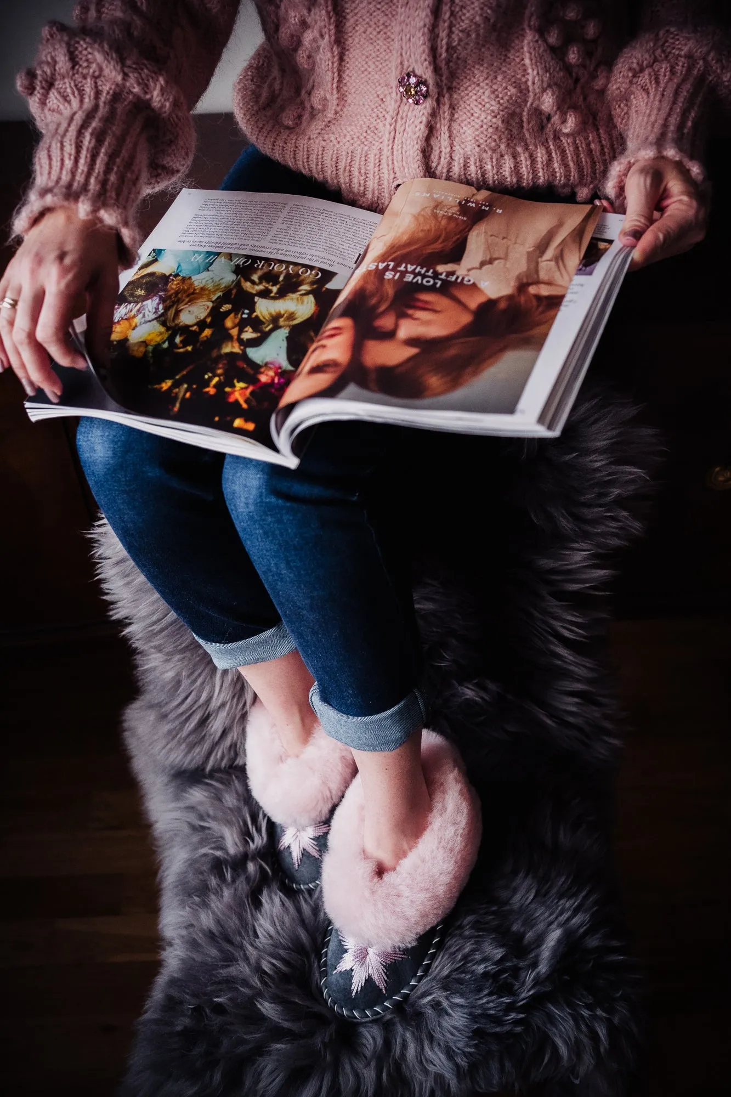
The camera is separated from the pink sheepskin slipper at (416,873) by 36.6 in.
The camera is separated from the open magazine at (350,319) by 31.3 in.
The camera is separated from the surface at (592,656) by 42.0 in.
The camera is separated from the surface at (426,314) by 31.1 in.
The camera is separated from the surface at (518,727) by 42.4 in.
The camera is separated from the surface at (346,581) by 32.0 in.
